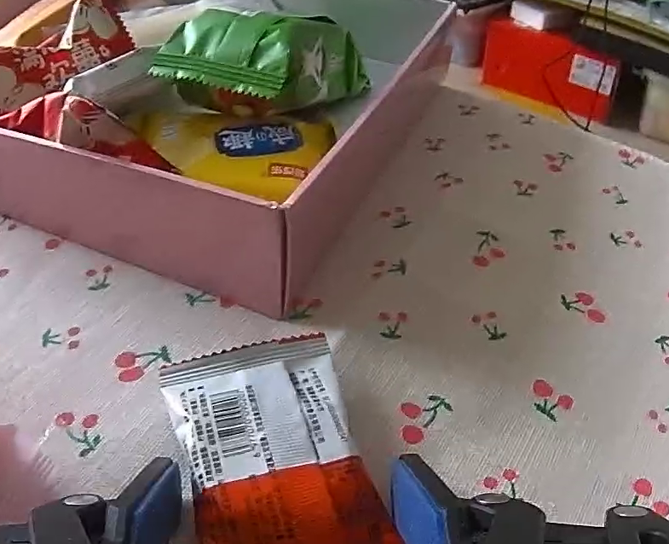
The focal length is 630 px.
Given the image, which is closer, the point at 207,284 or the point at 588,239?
the point at 207,284

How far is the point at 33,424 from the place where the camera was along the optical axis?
16.8cm

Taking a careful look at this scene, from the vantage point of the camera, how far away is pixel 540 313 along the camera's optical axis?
20.9 centimetres

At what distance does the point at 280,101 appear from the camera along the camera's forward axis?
0.779ft

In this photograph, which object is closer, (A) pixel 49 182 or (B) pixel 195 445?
(B) pixel 195 445

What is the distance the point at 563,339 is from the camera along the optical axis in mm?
200

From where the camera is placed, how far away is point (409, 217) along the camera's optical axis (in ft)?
0.799

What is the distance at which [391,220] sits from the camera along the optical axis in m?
0.242

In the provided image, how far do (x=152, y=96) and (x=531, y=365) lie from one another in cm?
17.8

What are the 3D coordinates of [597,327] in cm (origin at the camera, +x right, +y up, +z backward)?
(9.0, -1.8, -20.4)

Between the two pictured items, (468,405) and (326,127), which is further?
(326,127)

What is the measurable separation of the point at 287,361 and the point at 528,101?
951 millimetres

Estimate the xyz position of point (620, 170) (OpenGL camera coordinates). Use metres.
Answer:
(0.135, 0.049, -0.277)

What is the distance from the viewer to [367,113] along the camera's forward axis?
0.697 feet

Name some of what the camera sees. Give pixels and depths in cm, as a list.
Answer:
- pink box [82, 192]: 20.3 cm
- cherry-print cloth [627, 328]: 20.4 cm

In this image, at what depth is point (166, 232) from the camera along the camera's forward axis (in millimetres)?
198

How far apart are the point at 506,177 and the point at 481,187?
0.015 meters

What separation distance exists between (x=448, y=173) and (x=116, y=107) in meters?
0.138
